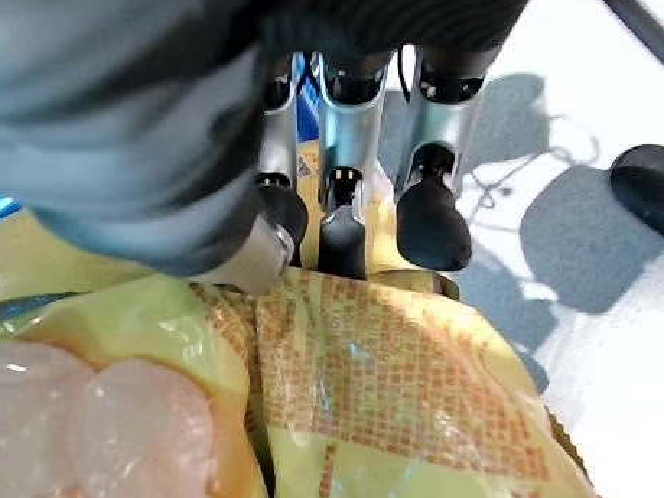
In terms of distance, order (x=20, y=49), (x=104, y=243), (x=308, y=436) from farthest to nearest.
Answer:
(x=308, y=436), (x=104, y=243), (x=20, y=49)

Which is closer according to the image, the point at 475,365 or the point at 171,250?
the point at 171,250

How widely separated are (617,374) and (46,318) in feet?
2.17

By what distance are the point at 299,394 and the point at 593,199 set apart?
616 mm

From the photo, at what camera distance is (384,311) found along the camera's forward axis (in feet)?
0.36

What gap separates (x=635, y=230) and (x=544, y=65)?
230 mm

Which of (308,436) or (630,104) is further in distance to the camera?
(630,104)

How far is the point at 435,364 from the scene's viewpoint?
10.2cm

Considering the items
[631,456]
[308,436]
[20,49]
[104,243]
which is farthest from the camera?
[631,456]

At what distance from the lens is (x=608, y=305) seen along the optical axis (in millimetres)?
600

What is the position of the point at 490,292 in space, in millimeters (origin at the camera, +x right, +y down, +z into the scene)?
(197, 57, 605)

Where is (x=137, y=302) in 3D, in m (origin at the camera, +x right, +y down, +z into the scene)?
(-0.045, 0.012, 0.101)

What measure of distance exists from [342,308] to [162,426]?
0.160 feet

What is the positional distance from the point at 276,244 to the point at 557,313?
22.94 inches

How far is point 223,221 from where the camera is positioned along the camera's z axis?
73 mm

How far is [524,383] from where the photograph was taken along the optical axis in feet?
0.35

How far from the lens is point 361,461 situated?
9.3cm

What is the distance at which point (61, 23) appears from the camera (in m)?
0.04

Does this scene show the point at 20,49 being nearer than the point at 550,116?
Yes

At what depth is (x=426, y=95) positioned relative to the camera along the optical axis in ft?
0.43

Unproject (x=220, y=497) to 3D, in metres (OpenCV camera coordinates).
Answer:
(-0.022, 0.050, 0.085)

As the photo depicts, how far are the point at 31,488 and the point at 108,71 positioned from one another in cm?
7.7

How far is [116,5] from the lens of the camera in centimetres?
4.5
